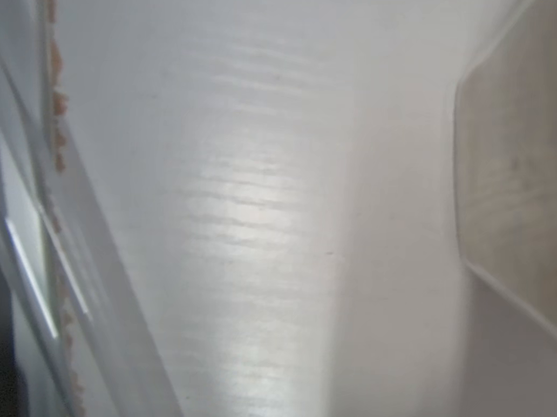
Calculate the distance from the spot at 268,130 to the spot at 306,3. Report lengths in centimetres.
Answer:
3
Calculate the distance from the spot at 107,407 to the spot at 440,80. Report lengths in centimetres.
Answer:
12
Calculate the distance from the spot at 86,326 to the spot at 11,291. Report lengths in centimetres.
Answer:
2
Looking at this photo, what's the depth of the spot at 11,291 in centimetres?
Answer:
11
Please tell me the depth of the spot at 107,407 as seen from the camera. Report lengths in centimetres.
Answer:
11
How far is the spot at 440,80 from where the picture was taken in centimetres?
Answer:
8
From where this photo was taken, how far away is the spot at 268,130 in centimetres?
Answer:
9
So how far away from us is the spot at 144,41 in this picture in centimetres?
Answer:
10
